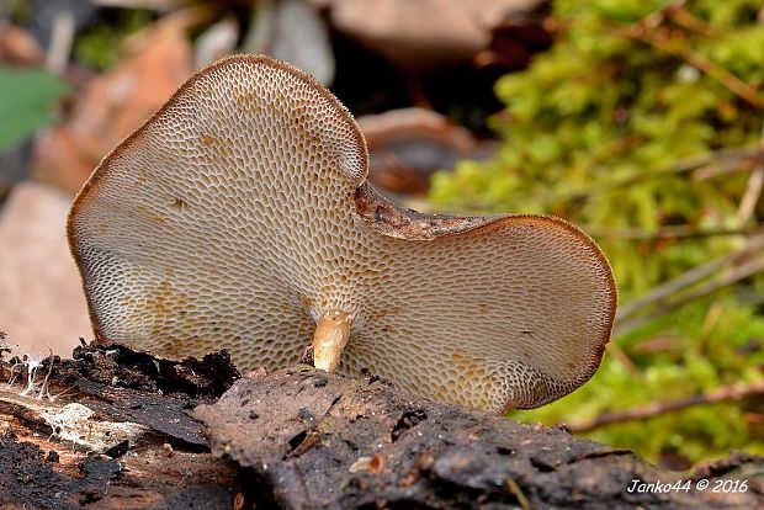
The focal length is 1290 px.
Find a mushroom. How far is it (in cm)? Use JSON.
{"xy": [323, 255], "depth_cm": 12.4}
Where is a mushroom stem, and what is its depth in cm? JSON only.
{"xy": [330, 339], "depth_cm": 12.5}
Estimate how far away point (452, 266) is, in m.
0.122
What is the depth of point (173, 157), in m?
0.121
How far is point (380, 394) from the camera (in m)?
0.110
